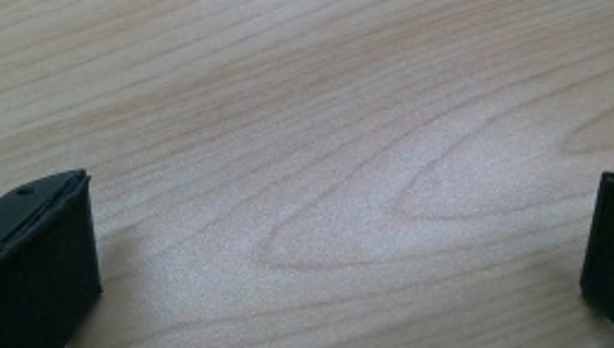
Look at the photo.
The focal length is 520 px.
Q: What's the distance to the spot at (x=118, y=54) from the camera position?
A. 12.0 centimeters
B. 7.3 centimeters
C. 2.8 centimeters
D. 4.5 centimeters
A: A. 12.0 centimeters
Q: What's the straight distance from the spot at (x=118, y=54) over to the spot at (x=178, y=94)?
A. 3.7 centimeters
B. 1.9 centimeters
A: B. 1.9 centimeters
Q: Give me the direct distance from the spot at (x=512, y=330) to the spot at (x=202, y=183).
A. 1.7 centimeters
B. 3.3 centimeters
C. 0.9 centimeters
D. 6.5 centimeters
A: D. 6.5 centimeters
